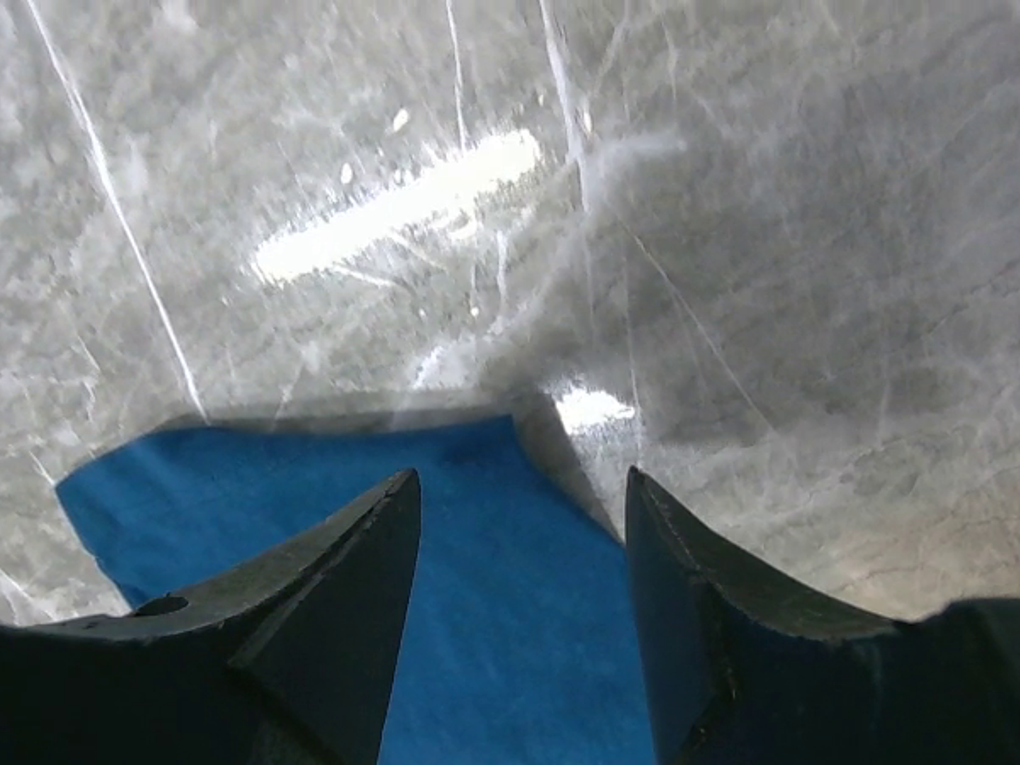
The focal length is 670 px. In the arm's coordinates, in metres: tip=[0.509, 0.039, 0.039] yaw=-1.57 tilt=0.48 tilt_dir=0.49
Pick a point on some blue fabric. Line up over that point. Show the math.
Blue fabric: pixel (516, 704)
Spot straight below the gripper: (543, 440)
Offset right in the image ≈ -0.008 m
Offset up in the image ≈ -0.095 m
Image right, in the arm's axes = (cos(yaw), sin(yaw)) = (cos(-1.57), sin(-1.57)) = (0.001, -1.000)
Image up, in the arm's axes = (-sin(yaw), cos(yaw)) = (1.000, 0.001)
Move = offset right × image right + offset up × image up = -0.008 × (0.001, -1.000) + (-0.095) × (1.000, 0.001) = (-0.095, 0.008) m
Target = tip + move = (0.509, 0.039) + (-0.095, 0.008) = (0.414, 0.047) m
Length of the move = √((-0.095)² + 0.008²) = 0.095 m
Lined up before moving (within 0.02 m)? 0.095 ≥ 0.02, so no
